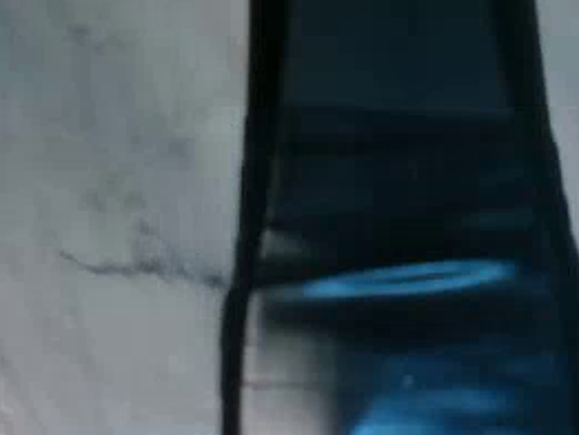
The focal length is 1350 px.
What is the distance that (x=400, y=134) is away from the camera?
93mm

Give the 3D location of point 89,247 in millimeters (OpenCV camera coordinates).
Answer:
(-37, 6, 258)

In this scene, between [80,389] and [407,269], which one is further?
[80,389]

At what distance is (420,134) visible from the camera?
9.3 centimetres

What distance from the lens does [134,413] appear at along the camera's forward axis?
24.9cm

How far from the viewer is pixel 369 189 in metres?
0.093

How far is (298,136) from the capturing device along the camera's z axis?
0.094 metres

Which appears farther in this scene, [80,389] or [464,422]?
[80,389]

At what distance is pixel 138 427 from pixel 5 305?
3.4 centimetres

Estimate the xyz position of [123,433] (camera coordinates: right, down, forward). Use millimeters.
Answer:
(-30, 39, 248)

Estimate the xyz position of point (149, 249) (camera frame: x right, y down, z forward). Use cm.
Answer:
(-2.6, 0.6, 25.8)

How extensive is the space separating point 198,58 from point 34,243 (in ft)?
0.157

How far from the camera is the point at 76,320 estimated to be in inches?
10.02

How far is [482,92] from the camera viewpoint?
9.4 cm

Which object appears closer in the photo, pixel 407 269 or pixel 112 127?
pixel 407 269

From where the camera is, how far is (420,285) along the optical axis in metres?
0.090

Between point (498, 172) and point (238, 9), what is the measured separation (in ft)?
0.607

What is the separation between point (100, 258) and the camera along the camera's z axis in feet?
0.846

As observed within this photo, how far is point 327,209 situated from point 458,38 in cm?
1.6

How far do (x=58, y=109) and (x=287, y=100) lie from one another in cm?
17.7
